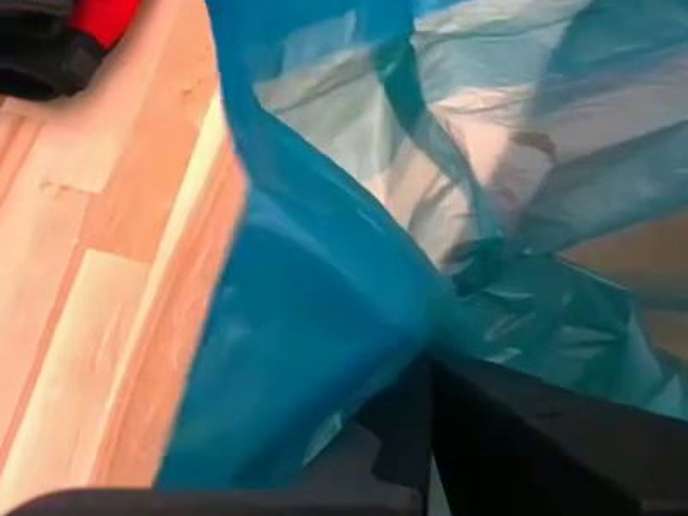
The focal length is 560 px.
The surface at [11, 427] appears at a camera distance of 13 in.
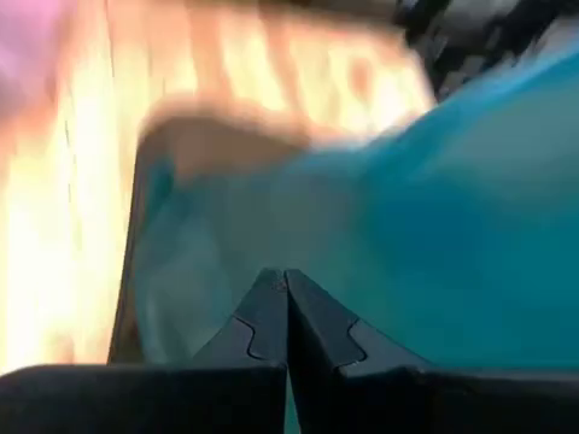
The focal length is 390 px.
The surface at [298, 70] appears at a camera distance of 20 in.
